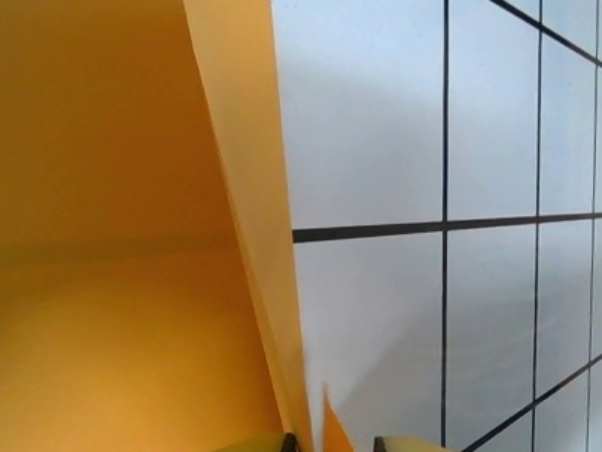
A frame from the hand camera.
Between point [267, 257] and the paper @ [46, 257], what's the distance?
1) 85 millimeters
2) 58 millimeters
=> 2)
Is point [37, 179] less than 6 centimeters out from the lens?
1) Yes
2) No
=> 2)
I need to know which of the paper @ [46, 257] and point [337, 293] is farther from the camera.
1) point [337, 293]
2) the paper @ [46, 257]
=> 1)
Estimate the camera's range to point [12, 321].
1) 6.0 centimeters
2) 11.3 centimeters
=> 2)
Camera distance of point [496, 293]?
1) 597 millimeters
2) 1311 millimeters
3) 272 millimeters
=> 3)
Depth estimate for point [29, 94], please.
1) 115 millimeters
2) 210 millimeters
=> 1)
